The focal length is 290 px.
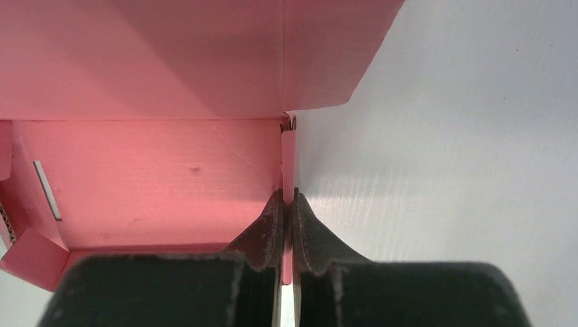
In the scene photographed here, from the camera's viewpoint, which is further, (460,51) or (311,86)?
(460,51)

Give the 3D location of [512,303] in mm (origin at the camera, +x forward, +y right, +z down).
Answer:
(30, 23, 15)

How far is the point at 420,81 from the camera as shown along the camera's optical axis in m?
0.133

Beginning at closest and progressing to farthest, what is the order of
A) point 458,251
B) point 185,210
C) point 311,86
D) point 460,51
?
point 311,86 → point 460,51 → point 185,210 → point 458,251

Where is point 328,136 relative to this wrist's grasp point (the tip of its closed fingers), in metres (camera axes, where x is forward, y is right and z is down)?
(-0.007, 0.020, -0.030)

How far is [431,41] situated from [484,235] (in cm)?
11.8

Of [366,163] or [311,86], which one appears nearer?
[311,86]

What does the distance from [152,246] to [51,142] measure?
70 millimetres

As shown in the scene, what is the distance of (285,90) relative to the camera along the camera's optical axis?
0.349ft

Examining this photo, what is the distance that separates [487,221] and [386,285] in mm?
170

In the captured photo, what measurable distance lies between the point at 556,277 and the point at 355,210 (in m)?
0.145

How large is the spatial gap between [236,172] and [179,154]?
0.028 metres

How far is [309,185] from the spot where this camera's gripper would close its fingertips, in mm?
13

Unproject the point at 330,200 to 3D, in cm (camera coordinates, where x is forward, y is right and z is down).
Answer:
(15.8, 2.1, 2.0)

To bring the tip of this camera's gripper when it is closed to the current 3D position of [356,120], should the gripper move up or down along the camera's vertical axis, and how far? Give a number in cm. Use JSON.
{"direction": "up", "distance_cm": 3.7}

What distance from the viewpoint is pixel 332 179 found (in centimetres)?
15.2

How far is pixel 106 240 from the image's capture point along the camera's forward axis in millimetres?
155

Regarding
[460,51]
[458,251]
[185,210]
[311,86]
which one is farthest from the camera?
[458,251]

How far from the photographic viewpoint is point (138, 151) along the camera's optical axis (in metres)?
0.136

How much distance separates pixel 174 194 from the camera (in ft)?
0.480

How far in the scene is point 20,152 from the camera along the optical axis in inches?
5.29

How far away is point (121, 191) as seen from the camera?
0.144m

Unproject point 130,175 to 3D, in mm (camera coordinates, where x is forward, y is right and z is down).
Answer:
(141, -78, 6)

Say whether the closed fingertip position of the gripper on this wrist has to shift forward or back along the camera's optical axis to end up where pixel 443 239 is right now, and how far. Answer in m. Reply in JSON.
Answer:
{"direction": "forward", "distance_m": 0.021}

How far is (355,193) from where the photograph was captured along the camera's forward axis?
15.6 centimetres

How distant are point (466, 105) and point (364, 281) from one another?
136 millimetres

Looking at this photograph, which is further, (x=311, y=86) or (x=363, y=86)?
(x=363, y=86)
